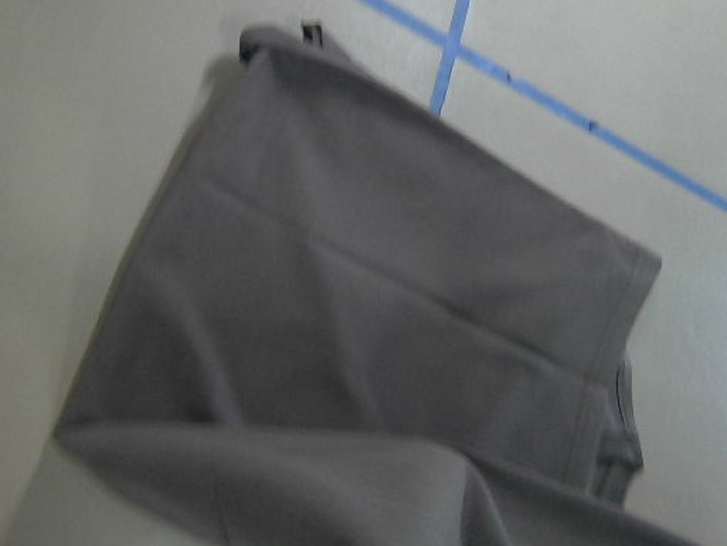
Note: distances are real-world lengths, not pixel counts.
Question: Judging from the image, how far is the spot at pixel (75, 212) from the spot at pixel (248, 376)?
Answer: ~123 mm

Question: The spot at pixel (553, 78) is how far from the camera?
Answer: Around 479 mm.

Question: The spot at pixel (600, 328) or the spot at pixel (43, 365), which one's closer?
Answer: The spot at pixel (43, 365) sits closer.

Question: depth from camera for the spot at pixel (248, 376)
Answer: It's about 357 mm away.

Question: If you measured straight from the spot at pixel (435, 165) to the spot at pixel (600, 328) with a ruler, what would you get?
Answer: Best guess: 172 mm.

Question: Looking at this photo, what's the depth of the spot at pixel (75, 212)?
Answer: 328 mm from the camera.

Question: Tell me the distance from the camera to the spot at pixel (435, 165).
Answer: Its depth is about 425 mm.

